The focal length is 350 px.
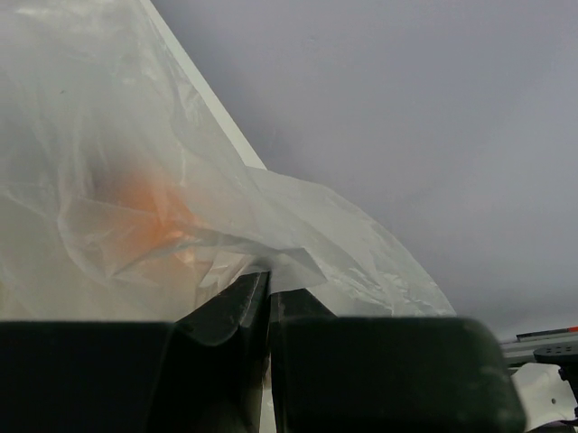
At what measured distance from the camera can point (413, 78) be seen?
45.3 centimetres

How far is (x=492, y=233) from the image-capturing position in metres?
0.58

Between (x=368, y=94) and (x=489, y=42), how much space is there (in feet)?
0.49

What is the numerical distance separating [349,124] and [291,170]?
0.12 meters

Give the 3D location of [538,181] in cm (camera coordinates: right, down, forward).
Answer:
(36.6, -5.8, 50.4)

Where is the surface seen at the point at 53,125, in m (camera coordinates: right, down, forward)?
(-0.221, -0.092, 0.334)

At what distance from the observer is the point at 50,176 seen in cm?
31.8

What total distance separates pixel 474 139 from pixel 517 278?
0.30 meters

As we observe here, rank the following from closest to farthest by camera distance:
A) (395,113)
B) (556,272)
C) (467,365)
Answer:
(467,365) < (395,113) < (556,272)

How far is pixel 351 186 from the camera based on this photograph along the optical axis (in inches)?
22.83

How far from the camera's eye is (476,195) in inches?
21.27

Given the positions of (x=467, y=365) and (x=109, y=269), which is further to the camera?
(x=109, y=269)

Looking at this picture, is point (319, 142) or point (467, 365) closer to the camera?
point (467, 365)

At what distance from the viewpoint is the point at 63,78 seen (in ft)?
1.14

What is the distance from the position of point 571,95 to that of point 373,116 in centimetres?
23.6

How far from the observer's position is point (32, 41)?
336mm

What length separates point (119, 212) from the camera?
32.8cm
